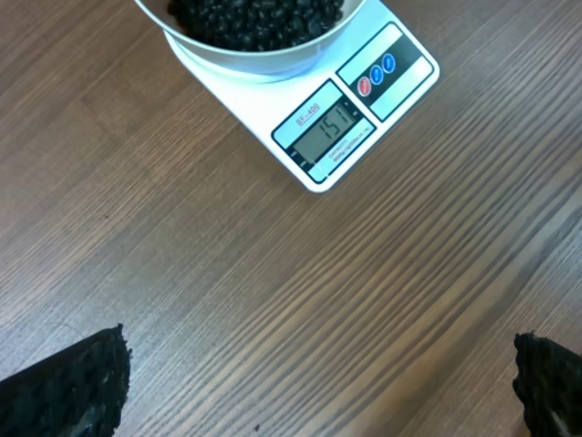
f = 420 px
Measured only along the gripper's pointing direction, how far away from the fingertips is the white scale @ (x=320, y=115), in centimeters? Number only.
25.5

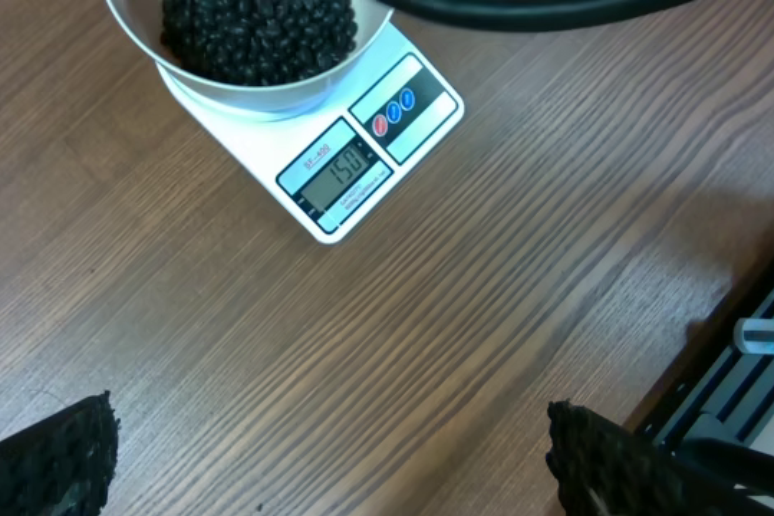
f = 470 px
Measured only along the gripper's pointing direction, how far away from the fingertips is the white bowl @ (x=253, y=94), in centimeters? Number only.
19.3

